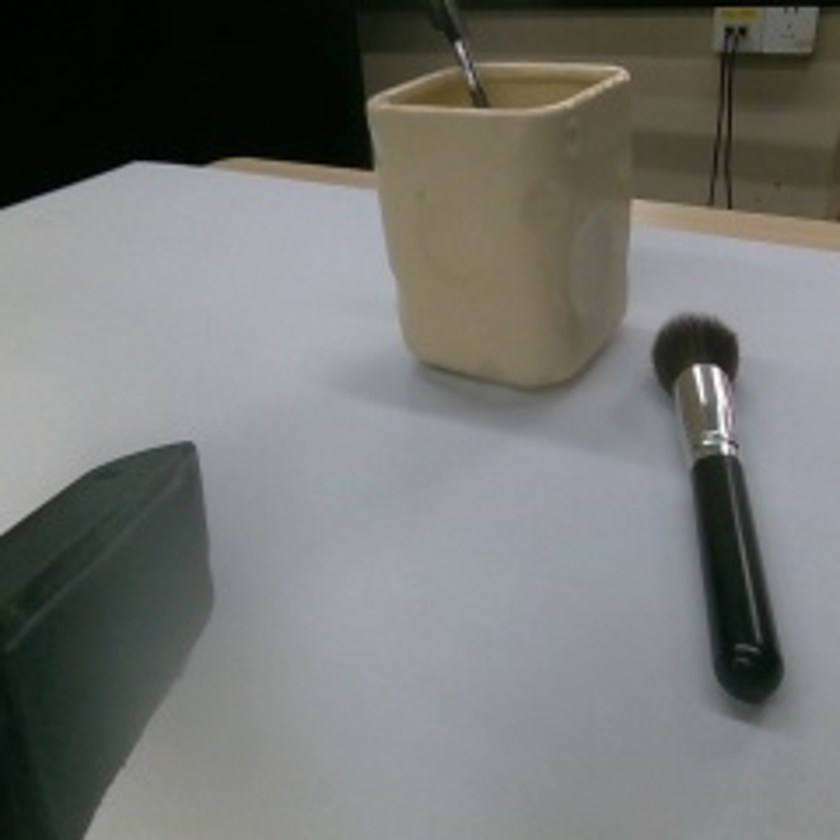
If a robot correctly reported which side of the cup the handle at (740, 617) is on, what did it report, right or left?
Right.

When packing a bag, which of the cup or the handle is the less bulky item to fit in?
The handle.

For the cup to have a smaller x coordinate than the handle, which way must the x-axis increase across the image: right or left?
Right.

